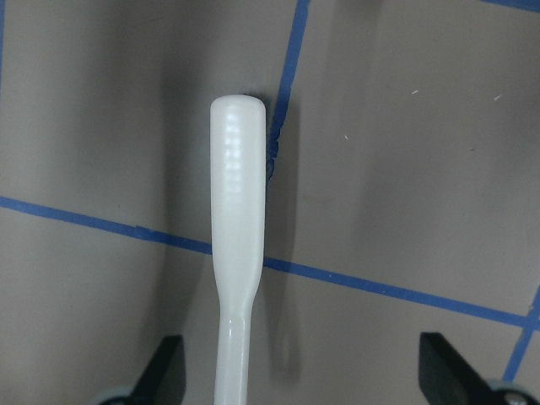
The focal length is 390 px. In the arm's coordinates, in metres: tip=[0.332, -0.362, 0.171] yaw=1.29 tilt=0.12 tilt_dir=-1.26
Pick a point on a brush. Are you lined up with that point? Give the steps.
Brush: at (236, 210)
Where the gripper would land: (306, 238)
Gap right in the image ≈ -0.048 m
Gap up in the image ≈ 0.035 m
Image right, in the arm's axes = (cos(yaw), sin(yaw)) = (cos(1.29), sin(1.29)) = (0.277, 0.961)
Image up, in the arm's axes = (-sin(yaw), cos(yaw)) = (-0.961, 0.277)
Move = gap right * image right + gap up * image up = -0.048 * (0.277, 0.961) + 0.035 * (-0.961, 0.277) = (-0.047, -0.036) m
New position = tip + move = (0.332, -0.362) + (-0.047, -0.036) = (0.285, -0.398) m
Length of the move = sqrt((-0.047)^2 + (-0.036)^2) = 0.059 m
Lined up (within 0.02 m)? 0.059 >= 0.02, so no
